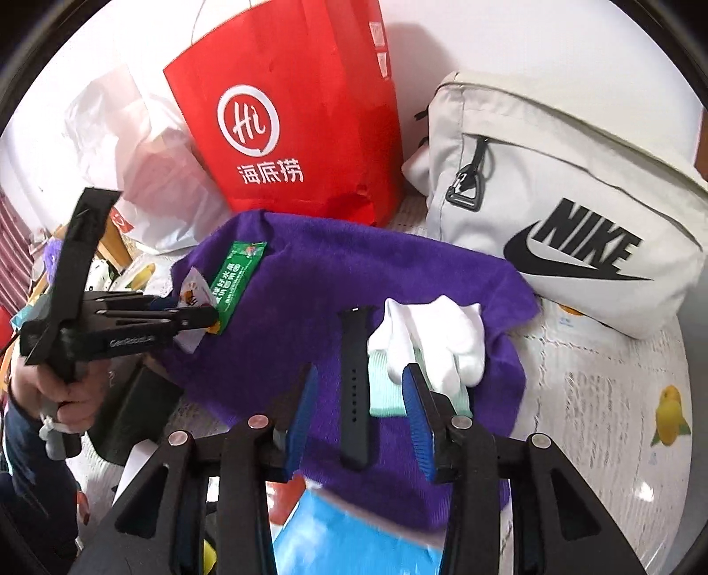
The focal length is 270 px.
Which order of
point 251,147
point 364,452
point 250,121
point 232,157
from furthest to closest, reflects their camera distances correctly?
point 232,157 > point 251,147 > point 250,121 > point 364,452

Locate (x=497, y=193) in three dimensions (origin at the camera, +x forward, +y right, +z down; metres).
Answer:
(0.184, 0.109, -0.085)

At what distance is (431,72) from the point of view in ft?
0.737

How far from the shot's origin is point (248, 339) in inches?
9.52

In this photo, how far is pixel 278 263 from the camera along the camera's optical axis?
0.973 ft

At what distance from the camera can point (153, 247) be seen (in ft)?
1.108

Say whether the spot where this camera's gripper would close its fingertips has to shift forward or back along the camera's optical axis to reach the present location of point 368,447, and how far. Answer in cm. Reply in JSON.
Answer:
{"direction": "forward", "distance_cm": 3.9}

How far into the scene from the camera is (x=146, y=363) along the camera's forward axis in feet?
0.589

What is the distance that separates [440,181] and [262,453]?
9.42 inches

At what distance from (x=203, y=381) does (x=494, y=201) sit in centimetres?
29.2

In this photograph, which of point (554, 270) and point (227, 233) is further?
point (227, 233)

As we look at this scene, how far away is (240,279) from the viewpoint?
28.6 cm

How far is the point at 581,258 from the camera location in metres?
0.160

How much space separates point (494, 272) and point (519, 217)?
0.051m

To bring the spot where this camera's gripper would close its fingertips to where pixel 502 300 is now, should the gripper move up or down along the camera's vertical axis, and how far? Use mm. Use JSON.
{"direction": "up", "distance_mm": 37}

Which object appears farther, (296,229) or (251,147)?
(296,229)

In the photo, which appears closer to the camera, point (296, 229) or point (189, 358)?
point (189, 358)

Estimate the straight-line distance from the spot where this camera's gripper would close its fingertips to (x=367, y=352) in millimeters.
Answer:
82

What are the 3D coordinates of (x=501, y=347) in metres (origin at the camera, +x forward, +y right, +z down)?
(0.161, 0.093, 0.030)

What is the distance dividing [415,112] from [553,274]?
0.246 meters

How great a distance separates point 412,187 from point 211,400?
0.336 metres

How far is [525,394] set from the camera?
0.172m

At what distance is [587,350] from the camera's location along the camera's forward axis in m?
0.177

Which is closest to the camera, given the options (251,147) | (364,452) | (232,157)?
(364,452)

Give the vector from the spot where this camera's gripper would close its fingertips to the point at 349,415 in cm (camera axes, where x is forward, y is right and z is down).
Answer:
(5.4, -0.9, 4.6)

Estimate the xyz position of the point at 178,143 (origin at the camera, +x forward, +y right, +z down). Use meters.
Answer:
(0.299, -0.281, -0.243)

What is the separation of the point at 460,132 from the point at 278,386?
263mm
